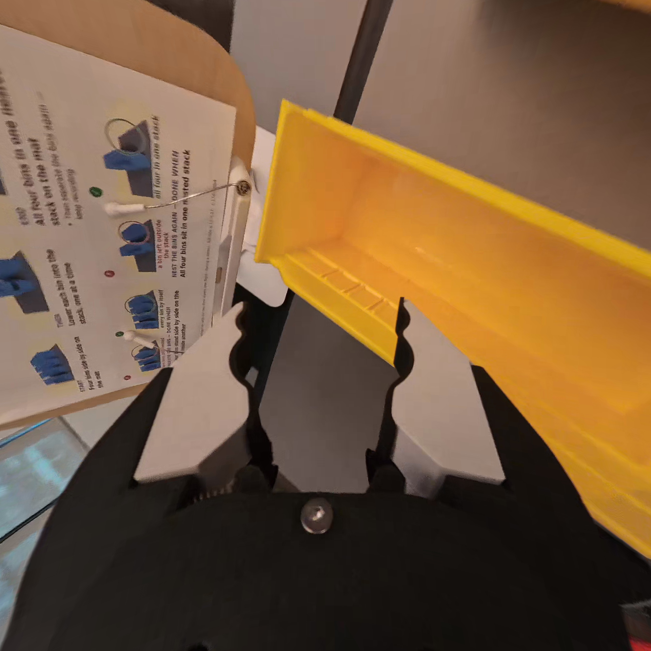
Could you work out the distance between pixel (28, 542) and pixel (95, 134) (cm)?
It comes to 317.5 centimeters.

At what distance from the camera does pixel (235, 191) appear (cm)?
21.2 centimeters, roughly.

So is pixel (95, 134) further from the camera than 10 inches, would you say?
No.

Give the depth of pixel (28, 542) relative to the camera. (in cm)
Depth: 196.8 centimeters.

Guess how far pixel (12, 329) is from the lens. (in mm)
It's 202 millimeters away.

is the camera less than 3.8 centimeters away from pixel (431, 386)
No.

